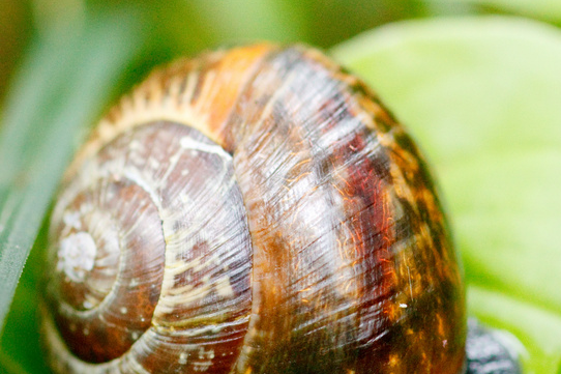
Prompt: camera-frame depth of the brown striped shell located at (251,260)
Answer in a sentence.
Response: I'd estimate 0.043 m.

